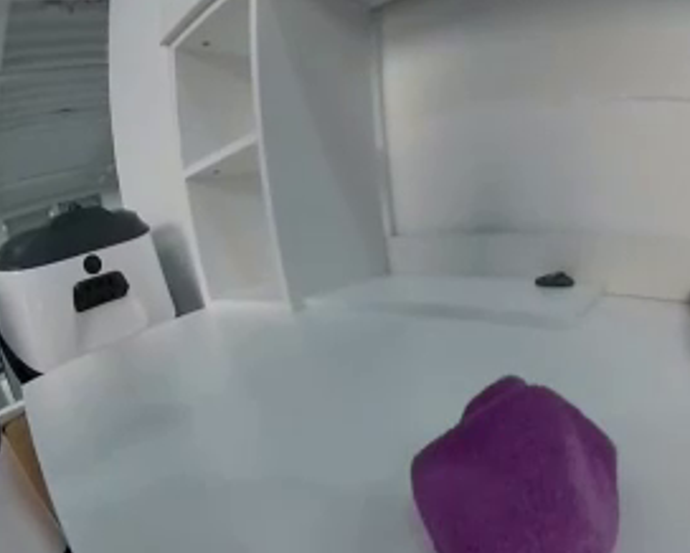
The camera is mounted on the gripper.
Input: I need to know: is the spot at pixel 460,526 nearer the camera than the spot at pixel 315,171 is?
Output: Yes.
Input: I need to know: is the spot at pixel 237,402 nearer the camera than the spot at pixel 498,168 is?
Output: Yes.
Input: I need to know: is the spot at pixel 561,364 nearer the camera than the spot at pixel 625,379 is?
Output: No.
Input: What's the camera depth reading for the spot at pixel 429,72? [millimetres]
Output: 640 millimetres.
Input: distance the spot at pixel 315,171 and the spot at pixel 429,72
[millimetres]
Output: 247 millimetres.
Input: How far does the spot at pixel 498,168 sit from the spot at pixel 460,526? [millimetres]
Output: 579 millimetres.
